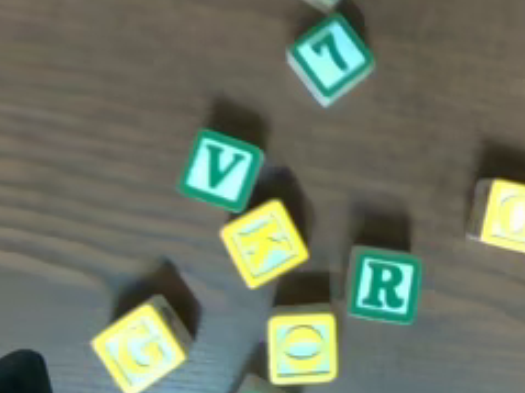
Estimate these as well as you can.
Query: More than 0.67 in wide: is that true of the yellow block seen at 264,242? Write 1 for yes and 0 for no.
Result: 1
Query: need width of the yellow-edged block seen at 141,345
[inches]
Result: 1.4 in.
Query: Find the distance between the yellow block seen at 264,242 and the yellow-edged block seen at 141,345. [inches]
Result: 2.7 in.
